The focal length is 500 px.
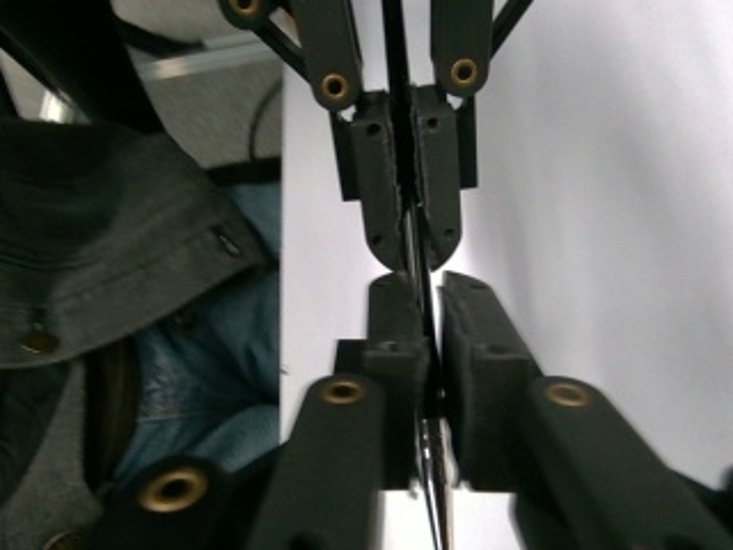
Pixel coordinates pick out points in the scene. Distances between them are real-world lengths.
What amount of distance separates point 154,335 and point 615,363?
0.767 feet

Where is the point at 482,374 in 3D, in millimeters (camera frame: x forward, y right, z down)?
(72, 17, 14)

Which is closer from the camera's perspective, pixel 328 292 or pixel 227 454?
pixel 328 292

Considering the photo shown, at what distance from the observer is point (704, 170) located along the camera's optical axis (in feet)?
0.65

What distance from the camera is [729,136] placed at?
201mm

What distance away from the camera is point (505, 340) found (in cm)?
7.5

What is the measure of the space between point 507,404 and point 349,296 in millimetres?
137

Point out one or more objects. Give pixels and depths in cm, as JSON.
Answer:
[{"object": "thin dark strip", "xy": [418, 253], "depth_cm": 10.2}, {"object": "dark jacket", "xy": [37, 241], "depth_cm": 25.1}, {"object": "white table", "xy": [681, 216], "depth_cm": 19.2}]

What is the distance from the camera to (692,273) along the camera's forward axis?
0.602 ft

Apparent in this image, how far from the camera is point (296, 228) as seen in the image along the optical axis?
8.75 inches

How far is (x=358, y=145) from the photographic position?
97 mm

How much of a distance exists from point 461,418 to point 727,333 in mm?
150

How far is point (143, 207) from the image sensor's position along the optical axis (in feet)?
0.93

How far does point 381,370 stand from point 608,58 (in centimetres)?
21.8

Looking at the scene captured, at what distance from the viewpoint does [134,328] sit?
0.25m

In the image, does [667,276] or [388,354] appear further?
[667,276]

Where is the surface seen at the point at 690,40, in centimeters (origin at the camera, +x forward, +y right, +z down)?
(22.2, 14.7, -10.6)

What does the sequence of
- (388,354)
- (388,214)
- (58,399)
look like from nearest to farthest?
(388,354), (388,214), (58,399)
